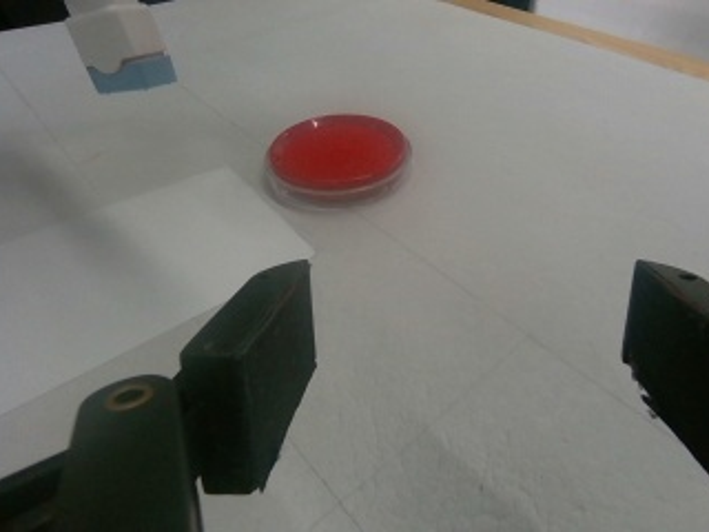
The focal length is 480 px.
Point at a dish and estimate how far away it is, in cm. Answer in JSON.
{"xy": [337, 151], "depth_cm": 26.3}
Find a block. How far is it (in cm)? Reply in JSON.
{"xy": [125, 49], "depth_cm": 14.4}
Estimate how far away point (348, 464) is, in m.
0.151
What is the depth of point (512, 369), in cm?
17.7
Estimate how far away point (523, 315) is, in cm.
19.6
